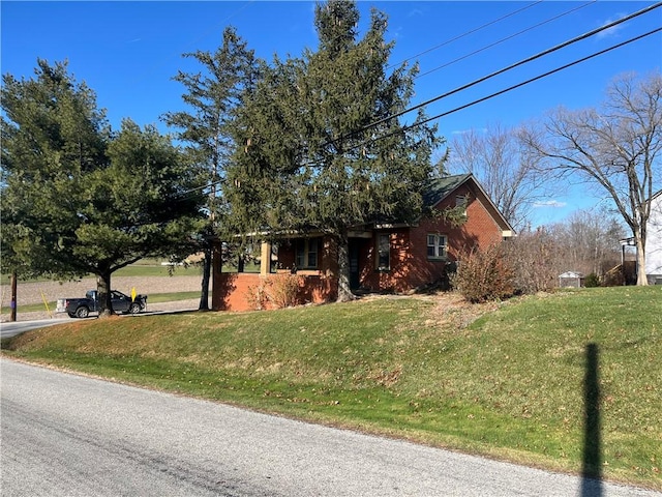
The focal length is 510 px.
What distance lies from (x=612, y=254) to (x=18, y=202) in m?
52.6

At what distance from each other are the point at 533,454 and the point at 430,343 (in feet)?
17.2

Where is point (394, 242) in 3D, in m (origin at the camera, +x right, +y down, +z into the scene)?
(2.77, -0.25, 22.31)

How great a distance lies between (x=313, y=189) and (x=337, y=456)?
1140 centimetres

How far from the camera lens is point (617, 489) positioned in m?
4.77

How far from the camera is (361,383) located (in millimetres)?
10227

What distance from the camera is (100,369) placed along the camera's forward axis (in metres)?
13.2

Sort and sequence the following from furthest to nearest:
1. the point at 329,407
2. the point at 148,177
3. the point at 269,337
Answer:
the point at 148,177
the point at 269,337
the point at 329,407

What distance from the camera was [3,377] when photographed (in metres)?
12.1

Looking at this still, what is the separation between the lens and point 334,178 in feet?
52.7

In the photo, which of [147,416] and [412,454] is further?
[147,416]

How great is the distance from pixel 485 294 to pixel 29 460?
10925 millimetres

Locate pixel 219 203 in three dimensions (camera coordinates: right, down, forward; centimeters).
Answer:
(-485, -196, 2233)

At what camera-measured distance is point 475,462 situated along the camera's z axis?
554 cm

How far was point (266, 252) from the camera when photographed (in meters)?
24.2

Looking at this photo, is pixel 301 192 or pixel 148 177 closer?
pixel 301 192

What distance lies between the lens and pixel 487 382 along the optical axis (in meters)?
8.63

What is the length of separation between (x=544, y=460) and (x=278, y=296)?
55.9 feet

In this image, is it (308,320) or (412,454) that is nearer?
(412,454)

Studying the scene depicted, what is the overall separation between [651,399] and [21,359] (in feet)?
55.1

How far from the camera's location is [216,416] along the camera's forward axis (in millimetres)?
7789

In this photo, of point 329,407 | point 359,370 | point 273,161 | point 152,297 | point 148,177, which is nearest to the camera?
point 329,407

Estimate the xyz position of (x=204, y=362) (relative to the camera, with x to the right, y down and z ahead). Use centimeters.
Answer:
(-347, 313, 1403)
